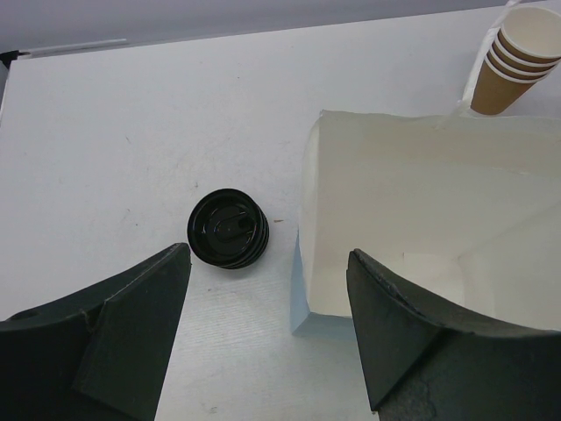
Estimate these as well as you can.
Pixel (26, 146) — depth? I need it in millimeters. It's 506 mm away.
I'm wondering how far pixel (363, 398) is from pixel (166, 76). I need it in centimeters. It's about 53.9 cm.
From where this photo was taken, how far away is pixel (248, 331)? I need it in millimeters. 402 mm or so.
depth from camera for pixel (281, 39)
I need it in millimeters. The camera is 589 mm from pixel (281, 39).
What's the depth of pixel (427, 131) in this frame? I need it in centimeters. Somewhere near 20.3 cm.
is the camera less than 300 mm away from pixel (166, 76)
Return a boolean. False
